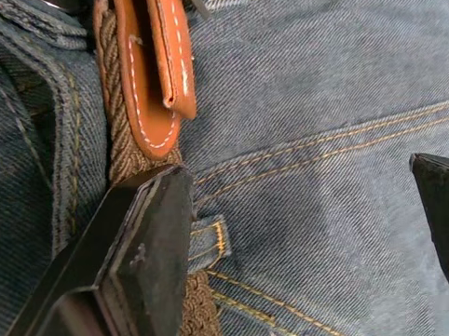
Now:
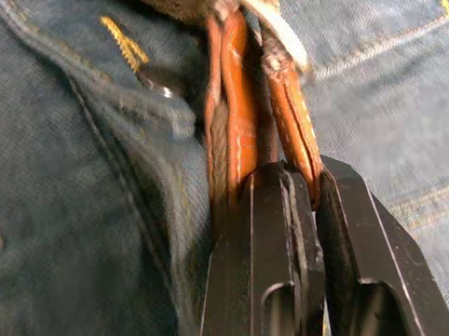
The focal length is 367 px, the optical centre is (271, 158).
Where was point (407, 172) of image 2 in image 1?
[320, 108]
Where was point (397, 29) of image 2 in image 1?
out of view
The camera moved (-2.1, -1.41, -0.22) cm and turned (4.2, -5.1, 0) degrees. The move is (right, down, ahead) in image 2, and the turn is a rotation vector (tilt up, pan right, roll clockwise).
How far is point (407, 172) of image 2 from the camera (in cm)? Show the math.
Same point in image 1: (320, 108)
Lens distortion: small
Corrected for the turn = (320, 108) rotated by (-4.2, 5.1, 0) degrees = (353, 135)
Shift in x = 353 - 407 = -54 px
Pixels from centre = 353 - 271 = 82 px
Depth = (focal length × move right - pixels from centre × move ahead) / shift = (367 × (-2.1) - 82 × (-0.22)) / (-54) = (-770.7 - (-18.04)) / (-54) = -752.66 / (-54) = 13.9 cm
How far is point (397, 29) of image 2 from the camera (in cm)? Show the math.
Same point in image 1: out of view, so can't triangulate
Depth by eye ≈ 14.8 cm
